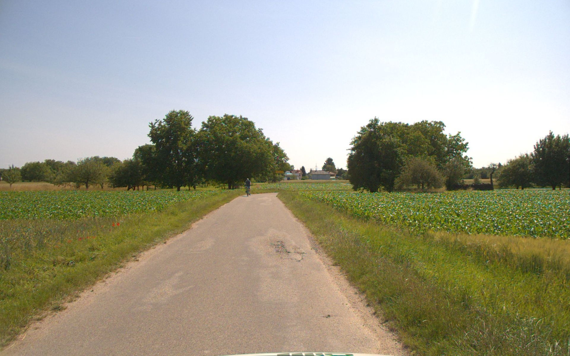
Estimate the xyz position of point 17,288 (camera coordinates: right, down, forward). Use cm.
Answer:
(-361, 142, 650)

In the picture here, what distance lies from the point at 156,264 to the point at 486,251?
605cm

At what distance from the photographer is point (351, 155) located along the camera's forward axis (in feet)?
228

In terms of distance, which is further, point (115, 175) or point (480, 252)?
point (115, 175)

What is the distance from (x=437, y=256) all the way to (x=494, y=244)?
58.5 inches

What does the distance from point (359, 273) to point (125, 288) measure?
11.0 feet

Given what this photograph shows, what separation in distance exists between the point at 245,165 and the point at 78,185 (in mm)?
27525

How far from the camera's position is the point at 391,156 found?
6568cm

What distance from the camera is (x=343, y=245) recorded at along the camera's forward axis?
932 centimetres

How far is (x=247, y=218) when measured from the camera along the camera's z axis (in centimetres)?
1785

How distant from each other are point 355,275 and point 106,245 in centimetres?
576

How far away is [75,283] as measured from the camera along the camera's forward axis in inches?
272

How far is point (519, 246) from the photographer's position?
8.30 m

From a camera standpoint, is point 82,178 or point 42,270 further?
point 82,178

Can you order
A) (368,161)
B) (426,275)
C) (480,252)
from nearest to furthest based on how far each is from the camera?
(426,275) < (480,252) < (368,161)

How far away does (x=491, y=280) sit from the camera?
617 cm

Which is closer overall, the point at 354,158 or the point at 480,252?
the point at 480,252

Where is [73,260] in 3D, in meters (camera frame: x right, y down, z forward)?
(-3.78, 1.40, 8.61)

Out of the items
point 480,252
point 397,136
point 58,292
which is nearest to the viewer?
point 58,292

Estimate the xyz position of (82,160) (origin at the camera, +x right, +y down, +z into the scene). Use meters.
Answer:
(-33.26, -2.81, 79.07)

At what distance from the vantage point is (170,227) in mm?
14080

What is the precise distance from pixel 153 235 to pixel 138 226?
2.06 m

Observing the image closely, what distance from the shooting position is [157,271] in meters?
8.03
